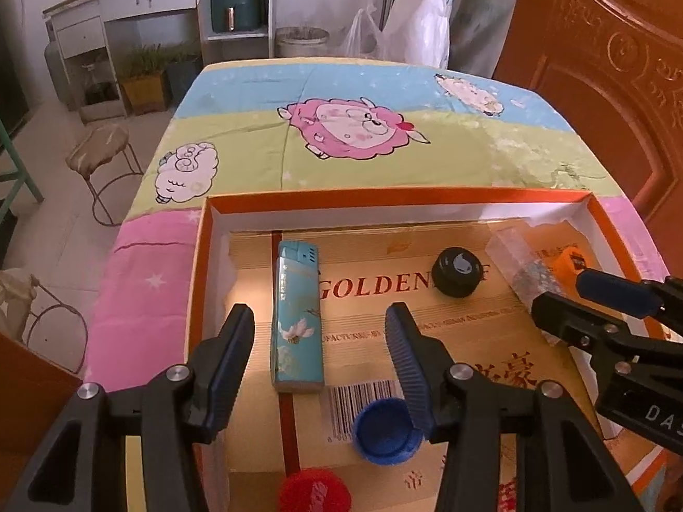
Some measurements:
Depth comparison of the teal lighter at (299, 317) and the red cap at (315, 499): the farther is the teal lighter.
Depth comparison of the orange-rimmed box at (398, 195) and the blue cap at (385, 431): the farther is the orange-rimmed box.
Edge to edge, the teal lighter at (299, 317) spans 2.2 centimeters.
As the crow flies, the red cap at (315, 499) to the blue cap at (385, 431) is 4.1 centimeters.
